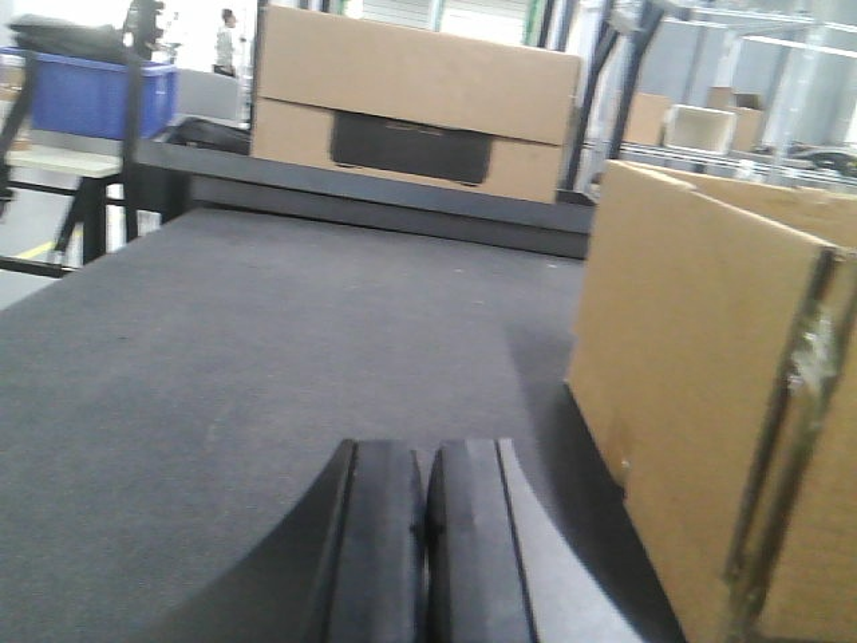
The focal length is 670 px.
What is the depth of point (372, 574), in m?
0.074
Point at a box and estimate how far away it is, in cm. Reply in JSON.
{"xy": [362, 97], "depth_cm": 103.4}
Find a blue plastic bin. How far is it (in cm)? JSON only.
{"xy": [82, 94], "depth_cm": 147.2}
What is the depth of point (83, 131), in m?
1.507
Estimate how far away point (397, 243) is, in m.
0.989
